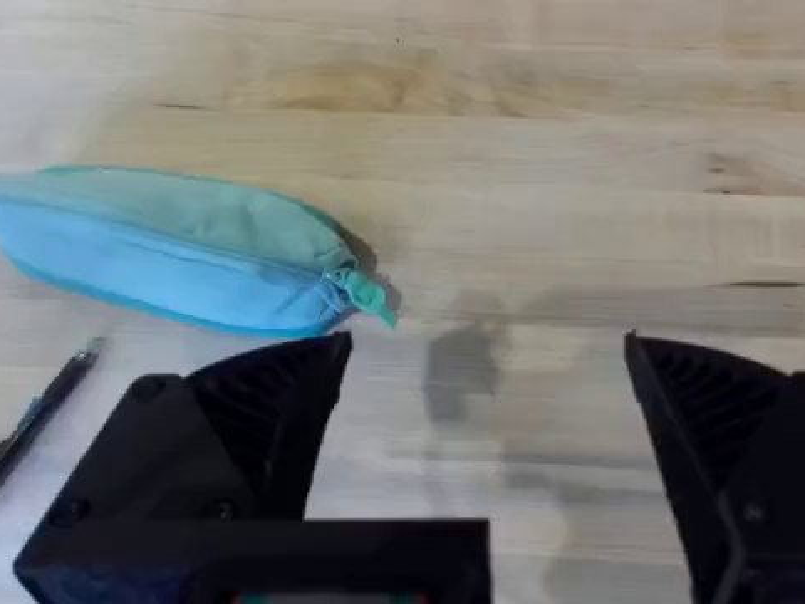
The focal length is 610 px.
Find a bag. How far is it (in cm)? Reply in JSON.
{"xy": [200, 250], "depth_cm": 32.1}
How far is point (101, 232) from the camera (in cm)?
31.9
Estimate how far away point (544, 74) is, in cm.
41.1
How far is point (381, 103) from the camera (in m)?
0.41
